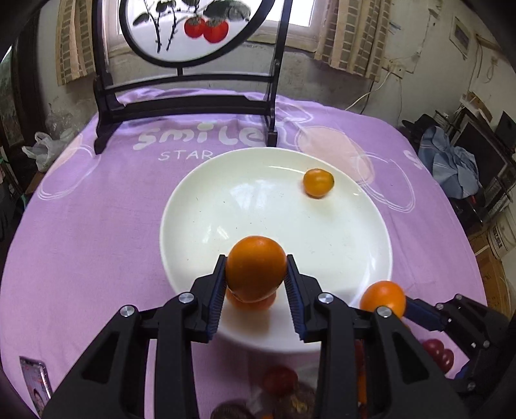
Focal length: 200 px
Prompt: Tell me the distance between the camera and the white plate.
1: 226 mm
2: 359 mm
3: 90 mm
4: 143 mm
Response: 1

